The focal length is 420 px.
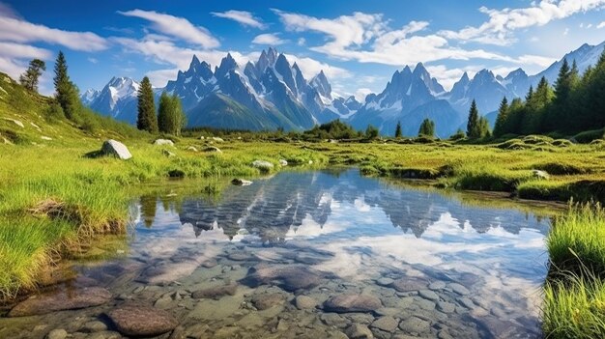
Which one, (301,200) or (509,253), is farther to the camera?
(301,200)

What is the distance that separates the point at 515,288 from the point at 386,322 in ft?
12.2

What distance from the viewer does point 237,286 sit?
9008 millimetres

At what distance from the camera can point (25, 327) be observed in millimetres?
6715

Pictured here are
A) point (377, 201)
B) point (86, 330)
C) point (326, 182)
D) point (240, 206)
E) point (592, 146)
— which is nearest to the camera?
point (86, 330)

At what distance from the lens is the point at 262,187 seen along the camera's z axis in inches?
1032

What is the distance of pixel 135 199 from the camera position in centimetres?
1966

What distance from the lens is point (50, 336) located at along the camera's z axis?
6480mm

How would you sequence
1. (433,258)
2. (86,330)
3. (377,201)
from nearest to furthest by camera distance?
1. (86,330)
2. (433,258)
3. (377,201)

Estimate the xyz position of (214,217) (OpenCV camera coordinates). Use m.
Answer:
(-3.41, 1.87, 16.22)

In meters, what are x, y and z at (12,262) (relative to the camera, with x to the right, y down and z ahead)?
(-5.28, 1.69, 7.64)

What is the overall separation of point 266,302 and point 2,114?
67.2 meters

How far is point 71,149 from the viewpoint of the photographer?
35.8 m

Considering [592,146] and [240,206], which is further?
[592,146]

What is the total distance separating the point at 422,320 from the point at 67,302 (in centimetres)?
651

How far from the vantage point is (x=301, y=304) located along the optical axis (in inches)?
322

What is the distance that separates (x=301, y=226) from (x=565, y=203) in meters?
14.4

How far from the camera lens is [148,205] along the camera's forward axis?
18.4 metres

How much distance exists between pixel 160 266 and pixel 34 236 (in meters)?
2.75

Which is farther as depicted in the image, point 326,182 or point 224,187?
point 326,182

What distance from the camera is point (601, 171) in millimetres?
25828

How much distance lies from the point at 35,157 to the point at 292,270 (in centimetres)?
2089

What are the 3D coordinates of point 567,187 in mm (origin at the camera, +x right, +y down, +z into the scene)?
(13961, 966, 22109)
